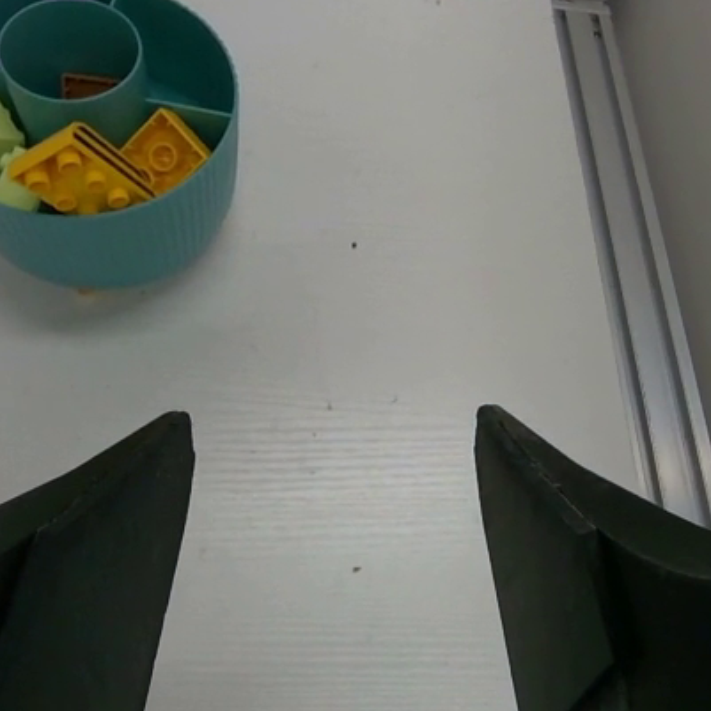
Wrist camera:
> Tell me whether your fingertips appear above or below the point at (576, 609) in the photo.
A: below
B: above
B
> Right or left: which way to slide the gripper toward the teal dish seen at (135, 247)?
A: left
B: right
A
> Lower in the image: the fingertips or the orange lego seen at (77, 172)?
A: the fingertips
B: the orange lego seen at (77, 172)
A
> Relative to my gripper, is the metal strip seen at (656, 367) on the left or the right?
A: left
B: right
B
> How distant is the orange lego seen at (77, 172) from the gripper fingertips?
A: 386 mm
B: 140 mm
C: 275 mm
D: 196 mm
D
